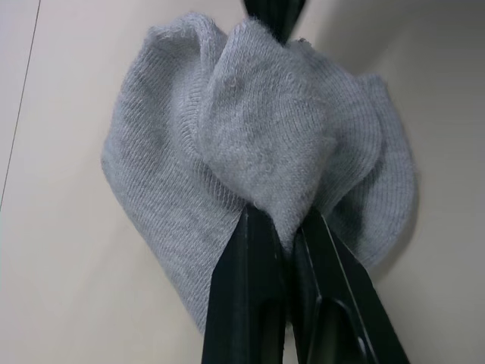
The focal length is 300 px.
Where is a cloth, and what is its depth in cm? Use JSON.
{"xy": [236, 119], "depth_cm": 7.9}
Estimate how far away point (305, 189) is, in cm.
7.2
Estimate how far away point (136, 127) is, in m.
0.101
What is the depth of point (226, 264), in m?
0.065
